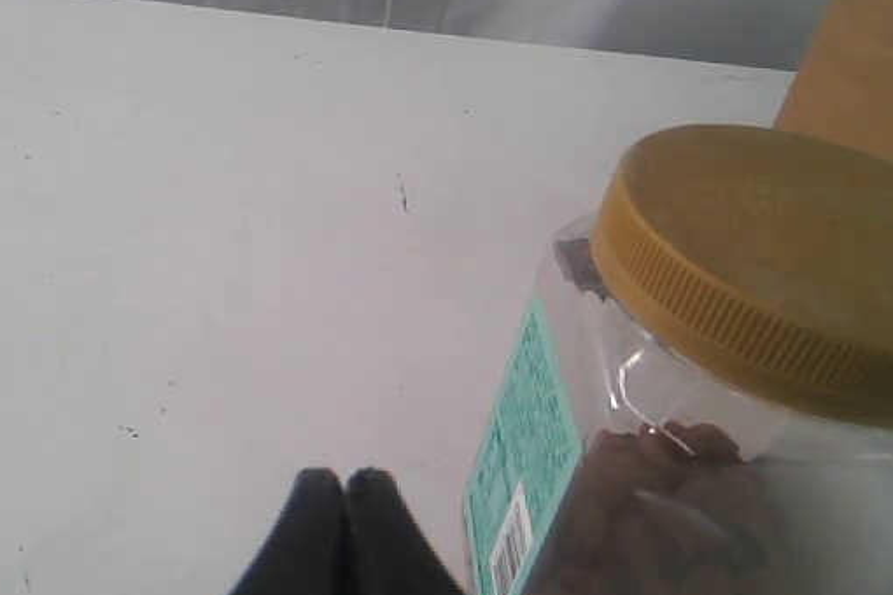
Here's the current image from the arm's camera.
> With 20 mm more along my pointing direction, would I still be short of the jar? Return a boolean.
true
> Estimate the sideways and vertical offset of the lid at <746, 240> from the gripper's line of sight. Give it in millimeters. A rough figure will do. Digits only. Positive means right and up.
85, 20
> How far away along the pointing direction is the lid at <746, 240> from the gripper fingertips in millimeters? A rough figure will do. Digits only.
74
